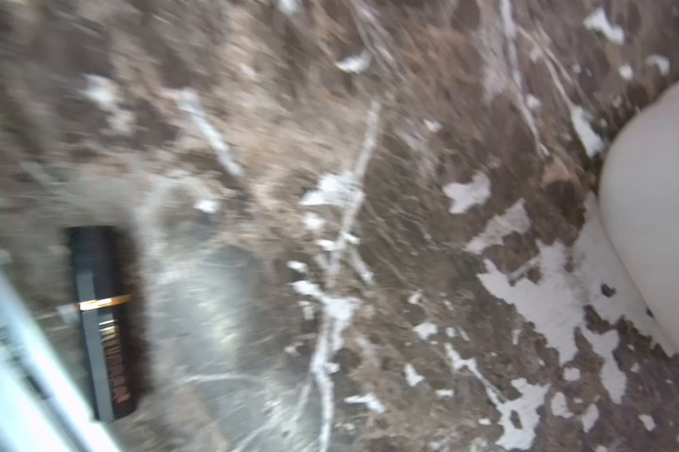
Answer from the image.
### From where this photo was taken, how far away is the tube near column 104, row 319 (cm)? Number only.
14.3

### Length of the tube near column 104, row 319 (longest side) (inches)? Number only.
3.3

